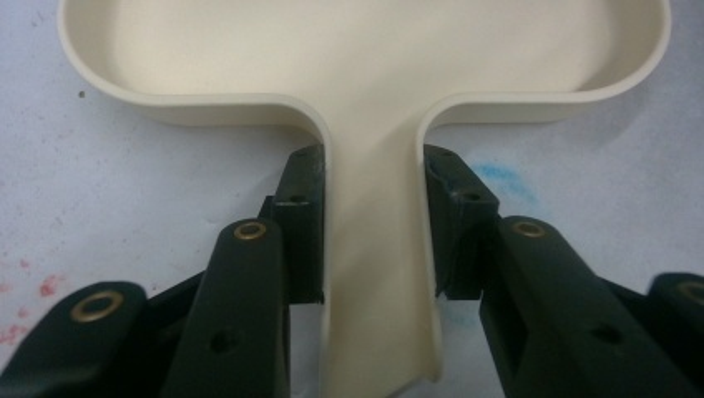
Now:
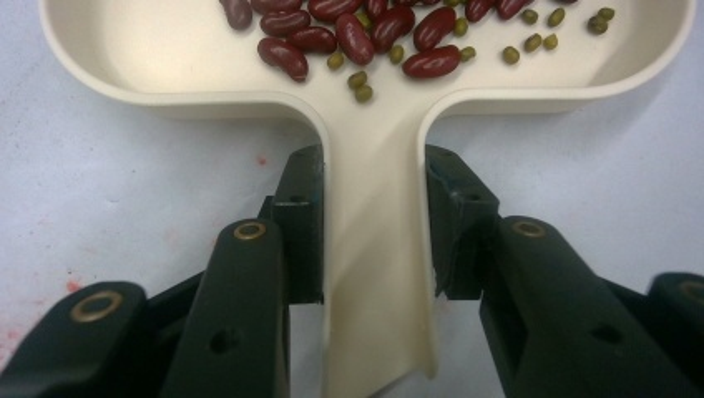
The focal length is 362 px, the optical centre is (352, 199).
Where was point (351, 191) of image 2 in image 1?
moved
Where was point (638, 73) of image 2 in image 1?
moved
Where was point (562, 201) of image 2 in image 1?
hidden
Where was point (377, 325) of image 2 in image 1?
moved
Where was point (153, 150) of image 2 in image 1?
[257, 177]
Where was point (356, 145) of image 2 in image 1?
moved
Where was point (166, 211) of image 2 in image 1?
hidden
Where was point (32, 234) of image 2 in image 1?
[119, 243]
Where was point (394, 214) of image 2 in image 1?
moved
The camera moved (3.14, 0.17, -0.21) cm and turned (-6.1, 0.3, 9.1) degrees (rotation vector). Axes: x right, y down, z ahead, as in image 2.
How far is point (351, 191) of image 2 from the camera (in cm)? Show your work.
Match in image 1: it moved, so can't triangulate
Depth: about 10.2 cm
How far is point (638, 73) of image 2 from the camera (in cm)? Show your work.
Match in image 1: it moved, so can't triangulate
Depth: about 9.0 cm
